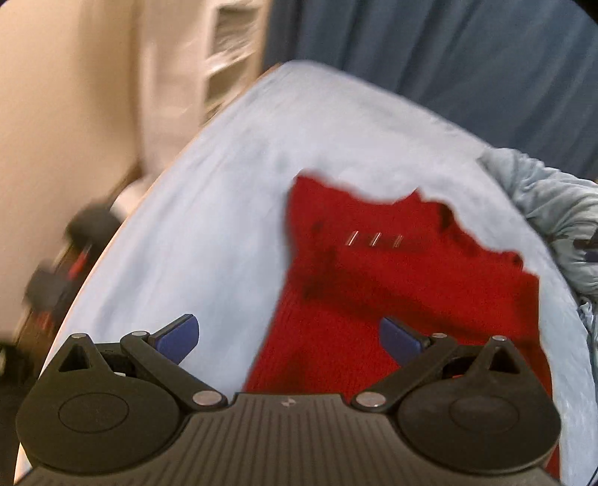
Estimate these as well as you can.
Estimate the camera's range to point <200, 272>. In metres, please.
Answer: Maybe 0.286 metres.
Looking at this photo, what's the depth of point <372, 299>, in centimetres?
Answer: Point <372, 299> sits about 28.7 centimetres away.
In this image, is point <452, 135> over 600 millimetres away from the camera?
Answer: yep
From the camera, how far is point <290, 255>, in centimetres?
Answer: 32.8 centimetres, roughly.
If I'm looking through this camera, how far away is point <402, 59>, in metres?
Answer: Maybe 0.910 metres.
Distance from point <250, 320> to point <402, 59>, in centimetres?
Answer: Best guess: 120.4 centimetres.
